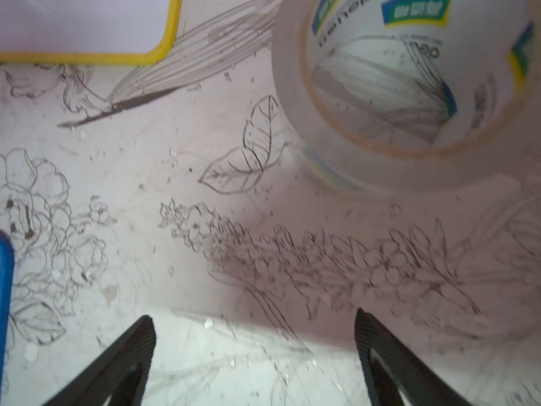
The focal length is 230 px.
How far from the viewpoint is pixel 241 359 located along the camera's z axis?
131mm

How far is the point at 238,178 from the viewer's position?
0.138 metres

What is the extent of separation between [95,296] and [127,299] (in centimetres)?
2.4

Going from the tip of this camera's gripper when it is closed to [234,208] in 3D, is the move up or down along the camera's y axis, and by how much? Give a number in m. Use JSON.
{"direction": "up", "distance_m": 0.046}

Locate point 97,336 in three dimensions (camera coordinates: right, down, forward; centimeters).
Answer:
(-11.3, 8.1, 14.2)

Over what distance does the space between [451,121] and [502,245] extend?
0.063m

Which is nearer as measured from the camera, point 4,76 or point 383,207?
point 383,207

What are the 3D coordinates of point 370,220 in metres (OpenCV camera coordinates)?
(0.054, 0.009, 0.129)

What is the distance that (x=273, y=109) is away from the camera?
139 mm

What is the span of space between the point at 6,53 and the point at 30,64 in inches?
0.93

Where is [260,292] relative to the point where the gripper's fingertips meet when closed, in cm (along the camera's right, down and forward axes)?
(0.0, -0.1, 3.7)

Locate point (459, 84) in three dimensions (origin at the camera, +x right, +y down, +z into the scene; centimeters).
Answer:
(9.8, -5.8, 12.6)

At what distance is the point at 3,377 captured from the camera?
147mm

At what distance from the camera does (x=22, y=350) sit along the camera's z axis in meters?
0.147

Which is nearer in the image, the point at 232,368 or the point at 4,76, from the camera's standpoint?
the point at 232,368

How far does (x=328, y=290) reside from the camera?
12.9 cm

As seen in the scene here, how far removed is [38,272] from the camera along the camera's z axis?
0.150 metres

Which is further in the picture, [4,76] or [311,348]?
[4,76]

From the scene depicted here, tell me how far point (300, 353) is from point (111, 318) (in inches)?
4.72

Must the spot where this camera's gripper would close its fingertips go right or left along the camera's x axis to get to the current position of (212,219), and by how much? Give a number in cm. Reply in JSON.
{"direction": "left", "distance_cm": 3.0}

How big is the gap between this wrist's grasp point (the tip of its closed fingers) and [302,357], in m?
0.050

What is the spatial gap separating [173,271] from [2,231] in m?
0.140

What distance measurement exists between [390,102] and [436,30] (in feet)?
0.122

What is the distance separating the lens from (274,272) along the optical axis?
0.435ft

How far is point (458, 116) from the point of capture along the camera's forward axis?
12.6 centimetres
